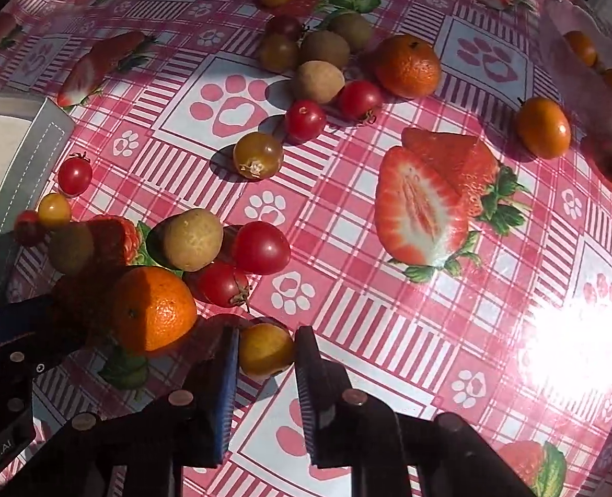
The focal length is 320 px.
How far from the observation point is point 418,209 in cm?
14.6

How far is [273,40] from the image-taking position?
15.0cm

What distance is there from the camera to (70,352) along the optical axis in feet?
0.403

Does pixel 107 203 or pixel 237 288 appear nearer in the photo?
pixel 237 288

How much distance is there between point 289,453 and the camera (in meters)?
0.124

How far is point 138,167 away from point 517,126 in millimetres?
218

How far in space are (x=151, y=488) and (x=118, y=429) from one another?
0.074 feet

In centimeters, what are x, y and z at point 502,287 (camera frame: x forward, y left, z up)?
(13.7, -9.8, -1.9)

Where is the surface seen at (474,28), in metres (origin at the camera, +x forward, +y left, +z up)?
(0.175, -0.133, 0.163)

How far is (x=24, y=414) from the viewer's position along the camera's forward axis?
6.7 centimetres

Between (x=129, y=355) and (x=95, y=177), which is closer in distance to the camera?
(x=129, y=355)

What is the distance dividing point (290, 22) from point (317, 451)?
20.4cm

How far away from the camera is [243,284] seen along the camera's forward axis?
0.420ft

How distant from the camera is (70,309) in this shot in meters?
0.141

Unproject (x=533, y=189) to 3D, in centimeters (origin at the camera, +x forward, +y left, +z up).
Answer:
(14.7, -13.1, 3.3)

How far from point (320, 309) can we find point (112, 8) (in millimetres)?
322

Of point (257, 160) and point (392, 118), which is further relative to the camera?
point (392, 118)

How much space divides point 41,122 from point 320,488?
0.255m

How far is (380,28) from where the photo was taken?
0.174 metres

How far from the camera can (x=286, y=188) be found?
15.1 centimetres
